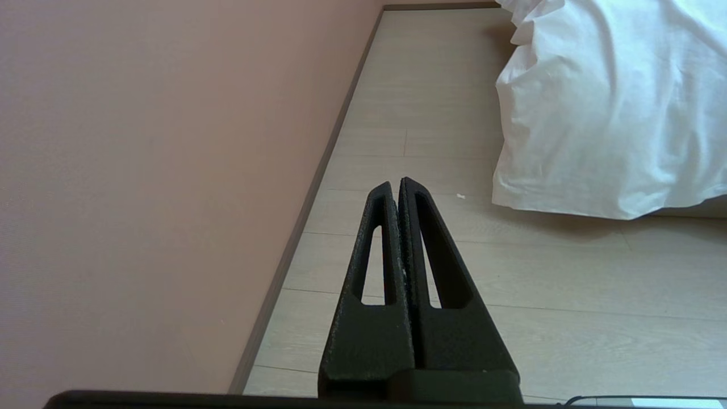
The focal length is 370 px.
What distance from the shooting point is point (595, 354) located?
746mm

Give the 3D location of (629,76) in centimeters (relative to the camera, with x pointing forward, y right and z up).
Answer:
(71.5, 51.1, 25.3)

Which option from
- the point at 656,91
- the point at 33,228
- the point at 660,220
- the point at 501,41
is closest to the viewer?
the point at 33,228

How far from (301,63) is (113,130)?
0.681 meters

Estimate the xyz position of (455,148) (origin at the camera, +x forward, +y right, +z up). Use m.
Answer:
(1.340, 0.324, 0.213)

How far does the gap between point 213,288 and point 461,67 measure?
1728mm

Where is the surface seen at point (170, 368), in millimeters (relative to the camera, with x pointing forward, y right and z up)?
(516, -273, -225)

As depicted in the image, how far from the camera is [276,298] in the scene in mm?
886

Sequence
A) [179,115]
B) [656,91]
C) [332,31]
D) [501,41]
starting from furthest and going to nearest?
[501,41], [332,31], [656,91], [179,115]

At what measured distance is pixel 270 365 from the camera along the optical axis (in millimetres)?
770

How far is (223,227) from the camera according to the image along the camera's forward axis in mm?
642

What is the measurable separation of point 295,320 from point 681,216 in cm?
106.8

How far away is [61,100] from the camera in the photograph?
340 mm

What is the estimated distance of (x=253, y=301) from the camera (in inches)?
30.38

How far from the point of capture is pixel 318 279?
36.76 inches

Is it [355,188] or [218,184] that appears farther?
[355,188]

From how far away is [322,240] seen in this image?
3.404 feet

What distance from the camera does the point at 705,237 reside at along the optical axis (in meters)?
0.952

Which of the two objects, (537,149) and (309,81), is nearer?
(537,149)

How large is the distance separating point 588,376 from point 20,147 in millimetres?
908

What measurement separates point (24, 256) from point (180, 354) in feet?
0.933

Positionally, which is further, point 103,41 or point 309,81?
point 309,81

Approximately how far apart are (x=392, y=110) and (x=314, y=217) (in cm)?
71.0
